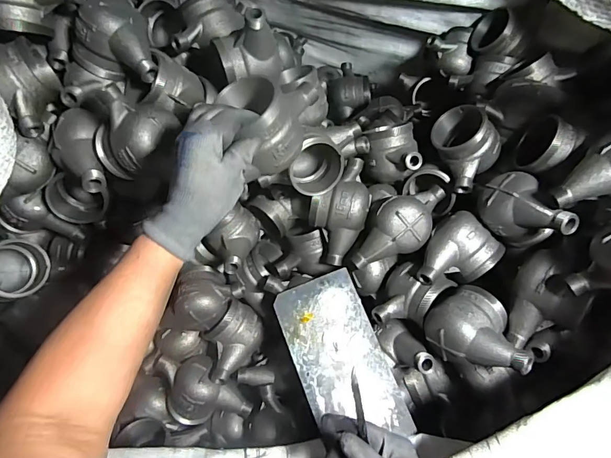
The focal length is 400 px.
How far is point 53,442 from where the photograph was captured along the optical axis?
0.29 metres

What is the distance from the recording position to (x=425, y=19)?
2.561ft

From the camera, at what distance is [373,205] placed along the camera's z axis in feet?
2.02

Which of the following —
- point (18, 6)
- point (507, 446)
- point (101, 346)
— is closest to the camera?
point (101, 346)

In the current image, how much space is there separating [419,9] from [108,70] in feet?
1.88

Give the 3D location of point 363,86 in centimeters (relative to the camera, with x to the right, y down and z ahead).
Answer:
(13.0, -31.9, 89.8)

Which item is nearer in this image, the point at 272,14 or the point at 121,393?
the point at 121,393

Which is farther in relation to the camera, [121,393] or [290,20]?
[290,20]

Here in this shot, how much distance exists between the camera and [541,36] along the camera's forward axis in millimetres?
689

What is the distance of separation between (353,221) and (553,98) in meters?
0.33

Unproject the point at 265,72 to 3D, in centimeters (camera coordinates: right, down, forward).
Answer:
(-5.4, -20.9, 53.8)

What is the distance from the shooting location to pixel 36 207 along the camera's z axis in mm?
592

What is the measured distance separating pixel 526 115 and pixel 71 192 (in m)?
0.68

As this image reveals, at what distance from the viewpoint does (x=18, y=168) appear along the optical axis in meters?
0.49

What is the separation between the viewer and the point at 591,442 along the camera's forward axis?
1.278 feet

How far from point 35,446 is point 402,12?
84.8 cm

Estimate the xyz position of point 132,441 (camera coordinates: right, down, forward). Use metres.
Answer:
(-0.269, 0.331, 0.627)

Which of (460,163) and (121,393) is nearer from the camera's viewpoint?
(121,393)

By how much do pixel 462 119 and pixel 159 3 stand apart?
20.85 inches

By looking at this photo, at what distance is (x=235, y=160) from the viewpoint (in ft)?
1.20

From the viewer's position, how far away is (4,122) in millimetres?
358

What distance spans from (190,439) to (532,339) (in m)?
0.51

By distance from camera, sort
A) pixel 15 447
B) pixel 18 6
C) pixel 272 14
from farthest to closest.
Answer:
1. pixel 272 14
2. pixel 18 6
3. pixel 15 447
